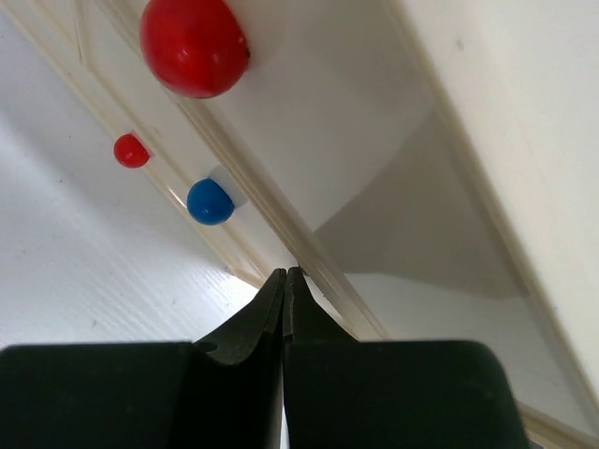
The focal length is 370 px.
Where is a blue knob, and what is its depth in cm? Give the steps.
Pixel: (211, 206)
Edges: (192, 187), (225, 220)
Size in pixels = √((225 - 192)² + (220 - 187)²) = 47 px
True size ≈ 1.9 cm
Distance from the camera = focal length × true size / size in pixels = 370 × 1.9 / 47 = 15.0 cm
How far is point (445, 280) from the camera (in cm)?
7.7
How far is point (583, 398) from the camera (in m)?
0.074
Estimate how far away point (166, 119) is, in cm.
14.0
